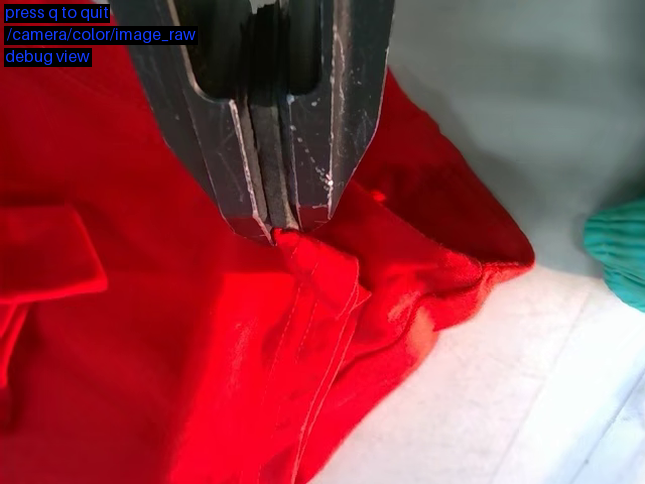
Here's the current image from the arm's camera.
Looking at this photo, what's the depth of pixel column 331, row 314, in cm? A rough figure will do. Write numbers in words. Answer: Eleven centimetres.
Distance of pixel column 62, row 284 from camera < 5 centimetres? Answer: No.
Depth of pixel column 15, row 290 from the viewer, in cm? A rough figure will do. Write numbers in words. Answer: Ten centimetres.
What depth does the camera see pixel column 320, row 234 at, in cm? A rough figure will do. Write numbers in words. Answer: Ten centimetres.
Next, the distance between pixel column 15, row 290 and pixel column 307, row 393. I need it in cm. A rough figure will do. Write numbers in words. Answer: Eight centimetres.
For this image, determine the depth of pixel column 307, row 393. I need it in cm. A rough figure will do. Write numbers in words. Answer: Twelve centimetres.
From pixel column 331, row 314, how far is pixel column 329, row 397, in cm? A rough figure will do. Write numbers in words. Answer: Four centimetres.
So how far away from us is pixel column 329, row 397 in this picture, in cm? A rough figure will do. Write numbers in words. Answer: Thirteen centimetres.
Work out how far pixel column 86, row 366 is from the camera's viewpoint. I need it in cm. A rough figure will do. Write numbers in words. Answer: Thirteen centimetres.
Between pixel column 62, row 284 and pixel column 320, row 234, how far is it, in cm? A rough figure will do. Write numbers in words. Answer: Seven centimetres.
